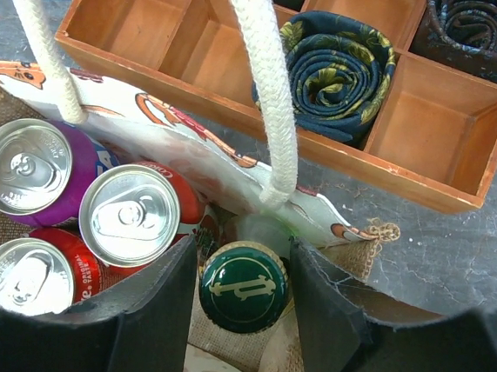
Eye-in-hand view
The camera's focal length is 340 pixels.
The purple Fanta can or the green cap: which one is nearer the camera?
Answer: The green cap is the nearer one.
How far from the camera would you say the bag at x=137, y=125 is (metres)?
Answer: Around 0.178 meters.
Not the length, the width: how wide is the green cap (metres)?
Answer: I'd estimate 0.026 meters.
